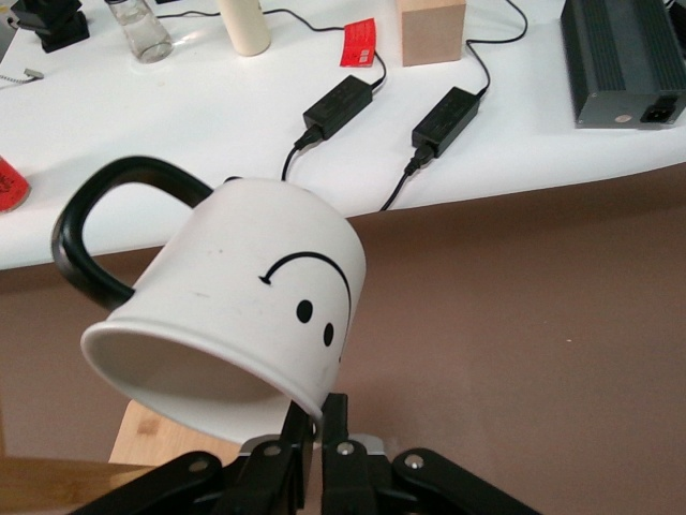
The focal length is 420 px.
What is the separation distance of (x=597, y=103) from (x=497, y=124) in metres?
0.124

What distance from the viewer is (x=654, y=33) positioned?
0.562 meters

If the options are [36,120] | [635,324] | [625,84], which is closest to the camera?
[635,324]

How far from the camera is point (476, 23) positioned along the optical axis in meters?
0.705

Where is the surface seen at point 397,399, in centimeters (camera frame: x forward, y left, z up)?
(42.4, -5.2, -14.0)

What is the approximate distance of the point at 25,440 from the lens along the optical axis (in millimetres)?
452

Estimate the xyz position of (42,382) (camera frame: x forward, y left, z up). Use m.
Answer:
(0.483, 0.356, -0.141)

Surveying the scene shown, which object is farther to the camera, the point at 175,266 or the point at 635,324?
the point at 635,324

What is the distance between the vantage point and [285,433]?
130mm

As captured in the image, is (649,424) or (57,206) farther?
(57,206)

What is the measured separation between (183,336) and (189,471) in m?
0.035

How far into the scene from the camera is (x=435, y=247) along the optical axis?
0.502 m

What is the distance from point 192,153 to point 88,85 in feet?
1.004

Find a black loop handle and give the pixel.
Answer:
(90, 231)

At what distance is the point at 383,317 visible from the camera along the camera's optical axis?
1.539 feet

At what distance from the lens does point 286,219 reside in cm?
15.3

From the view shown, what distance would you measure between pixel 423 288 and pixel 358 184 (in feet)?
0.594

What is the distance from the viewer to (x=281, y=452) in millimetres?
117
